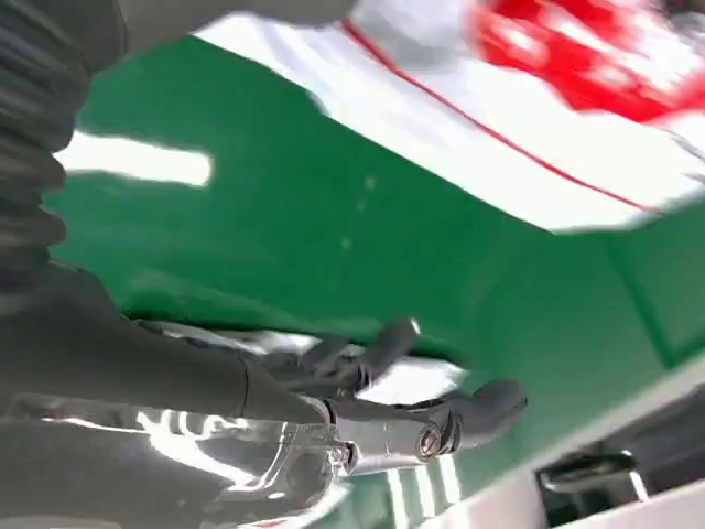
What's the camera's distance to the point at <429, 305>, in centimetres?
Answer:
around 36.8 cm
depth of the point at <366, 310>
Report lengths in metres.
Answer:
around 0.363 m
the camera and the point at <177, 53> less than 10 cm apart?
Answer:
no
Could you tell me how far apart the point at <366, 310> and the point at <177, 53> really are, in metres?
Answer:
around 0.224 m
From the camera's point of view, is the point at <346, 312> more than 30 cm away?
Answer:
yes
